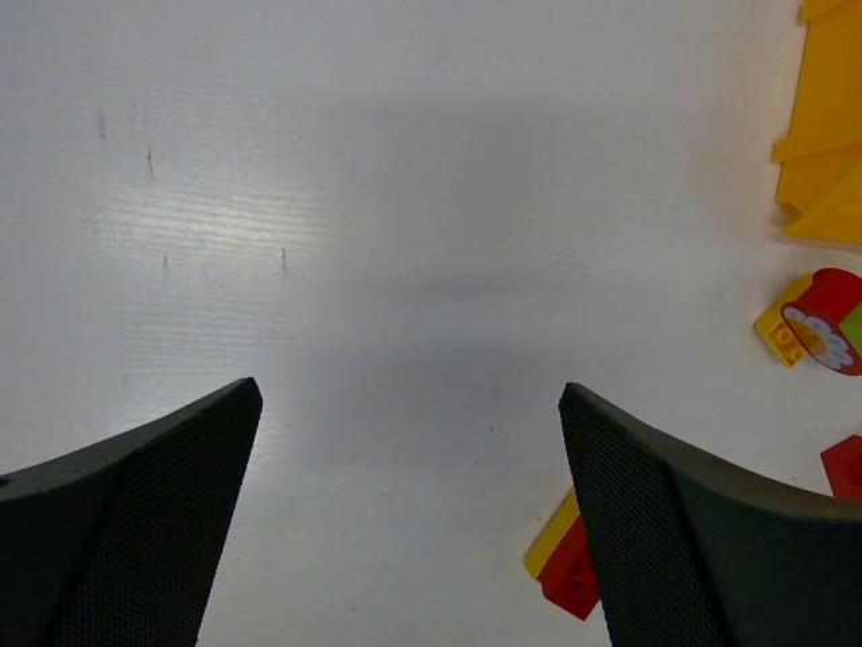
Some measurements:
1. Sweeping sideways from the photo's centre, which direction gets you to the edge without ever passing the small red plastic brick at <570, 585>, left or right?
Left
2. Suppose the lego at <818, 155> stays put and the small red plastic brick at <570, 585> gets nudged away from it. Seen from the camera, does the small red plastic brick at <570, 585> slide right or left?
Left
3. If a horizontal line sweeps up the photo from its bottom edge, which would it touch first, the small red plastic brick at <570, 585> or the lego at <818, 155>?
The small red plastic brick
4. Suppose a robot drags the lego at <818, 155> a little to the right. Relative to the image, is that away from the centre or toward the centre?
Away from the centre
